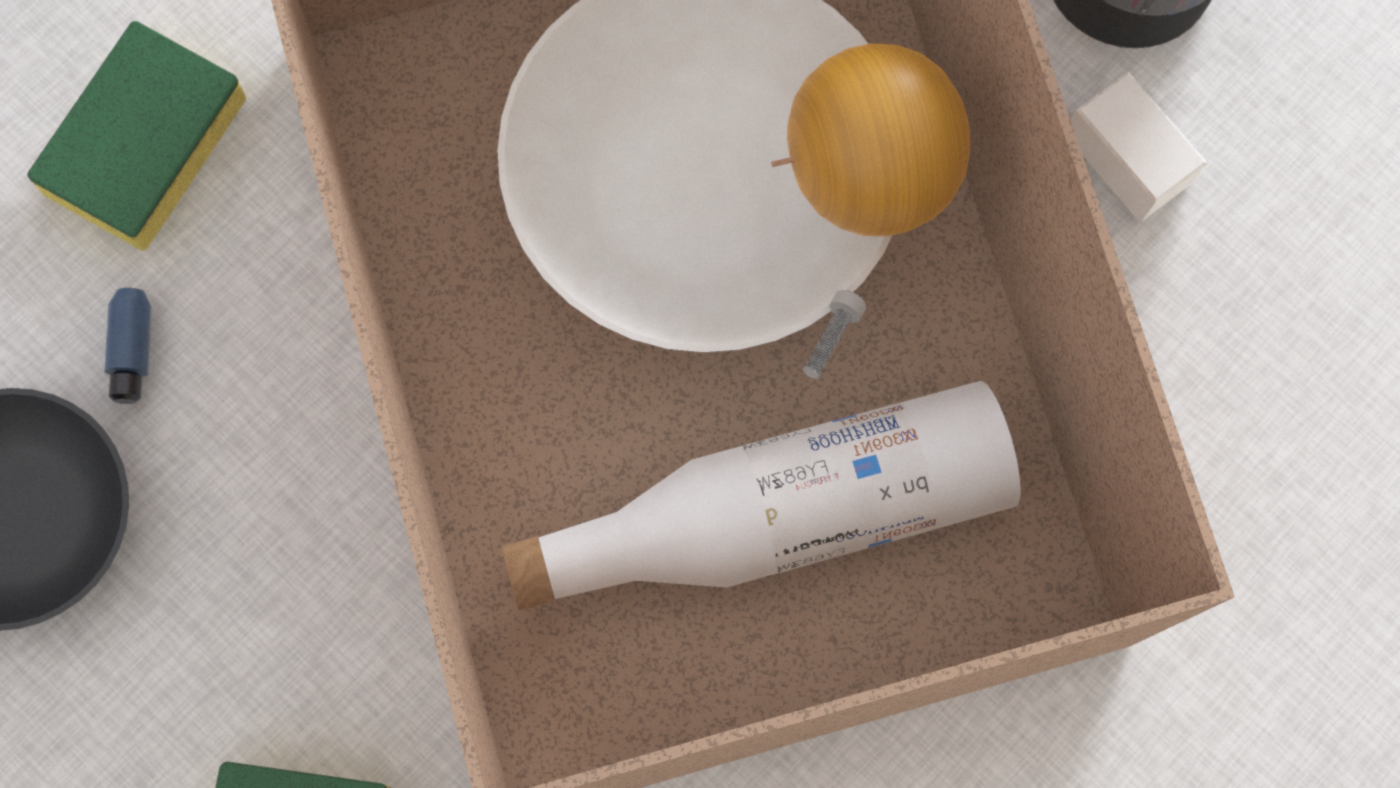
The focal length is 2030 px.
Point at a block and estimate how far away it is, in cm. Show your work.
Pixel: (1135, 147)
Endpoints: (1093, 98), (1175, 195)
Size in the image = sqrt((1175 - 1093)^2 + (195 - 98)^2) = 127 px
Actual size: about 6.1 cm
Depth = focal length * actual size / size in the image = 2030 * 6.1 / 127 = 97.5 cm
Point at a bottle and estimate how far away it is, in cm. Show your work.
Pixel: (789, 501)
Endpoints: (510, 578), (1011, 440)
Size in the image = sqrt((1011 - 510)^2 + (578 - 440)^2) = 520 px
Actual size: about 23.1 cm
Depth = focal length * actual size / size in the image = 2030 * 23.1 / 520 = 90.2 cm
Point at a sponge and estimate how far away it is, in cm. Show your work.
Pixel: (138, 135)
Endpoints: (82, 217), (192, 51)
Size in the image = sqrt((192 - 82)^2 + (217 - 51)^2) = 199 px
Actual size: about 9.5 cm
Depth = focal length * actual size / size in the image = 2030 * 9.5 / 199 = 96.9 cm
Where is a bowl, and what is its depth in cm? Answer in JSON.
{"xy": [677, 169], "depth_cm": 98.9}
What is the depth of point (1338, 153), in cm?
100.9
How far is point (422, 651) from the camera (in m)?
0.937
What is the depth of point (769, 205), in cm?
98.6
